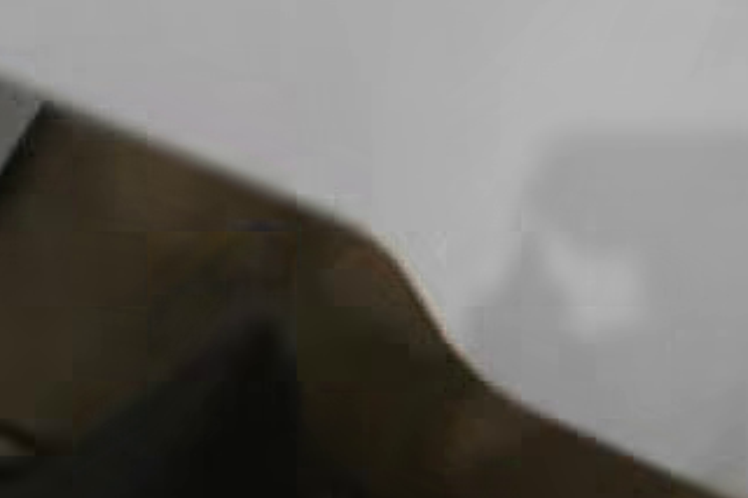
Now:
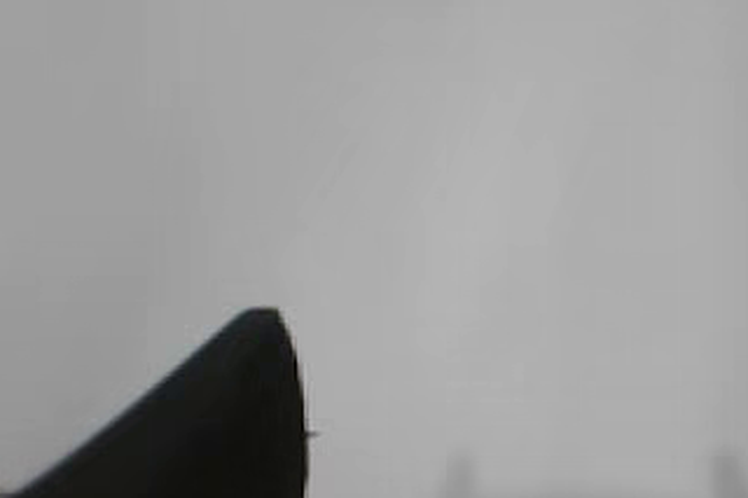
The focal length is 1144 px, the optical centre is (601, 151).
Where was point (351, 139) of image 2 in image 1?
out of view
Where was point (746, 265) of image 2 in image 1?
out of view
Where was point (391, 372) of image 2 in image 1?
[612, 186]
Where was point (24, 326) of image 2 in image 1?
[244, 37]
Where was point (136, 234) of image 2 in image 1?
out of view
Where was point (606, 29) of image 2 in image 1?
out of view
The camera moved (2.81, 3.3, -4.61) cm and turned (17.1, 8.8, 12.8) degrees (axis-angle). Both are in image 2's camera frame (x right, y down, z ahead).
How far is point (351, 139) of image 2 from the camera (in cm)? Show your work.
In image 1: out of view, so can't triangulate
Estimated depth ≈ 34.9 cm
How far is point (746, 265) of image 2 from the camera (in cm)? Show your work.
In image 1: out of view, so can't triangulate
Estimated depth ≈ 32.0 cm
